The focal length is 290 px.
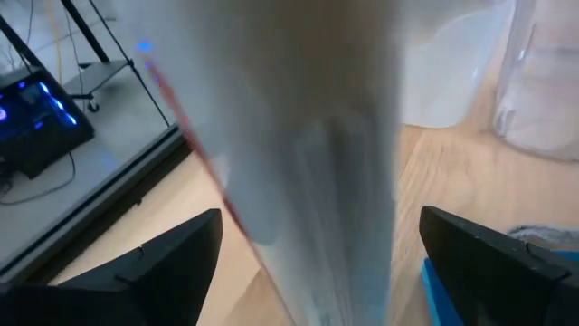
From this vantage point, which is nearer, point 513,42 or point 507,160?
point 513,42

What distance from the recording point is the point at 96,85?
224.1 cm

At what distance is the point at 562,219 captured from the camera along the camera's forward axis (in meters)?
0.147

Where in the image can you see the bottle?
(308, 172)

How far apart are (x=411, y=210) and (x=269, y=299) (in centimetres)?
9.2

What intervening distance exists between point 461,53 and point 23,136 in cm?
223.8

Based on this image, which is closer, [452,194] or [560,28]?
[560,28]

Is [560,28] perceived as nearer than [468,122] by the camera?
Yes

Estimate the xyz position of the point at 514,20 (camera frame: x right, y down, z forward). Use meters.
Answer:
(0.115, -0.075, 0.149)

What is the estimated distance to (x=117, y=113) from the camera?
2126mm

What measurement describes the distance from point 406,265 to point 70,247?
198 mm

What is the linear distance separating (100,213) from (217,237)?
0.440 feet

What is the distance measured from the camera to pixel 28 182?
171.9 cm

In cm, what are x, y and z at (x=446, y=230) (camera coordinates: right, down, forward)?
(4.8, 2.0, 9.0)

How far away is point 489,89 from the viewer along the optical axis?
9.03 inches

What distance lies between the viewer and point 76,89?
224.1 centimetres

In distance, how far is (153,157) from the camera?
216 millimetres

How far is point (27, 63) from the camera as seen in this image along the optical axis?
183.3cm
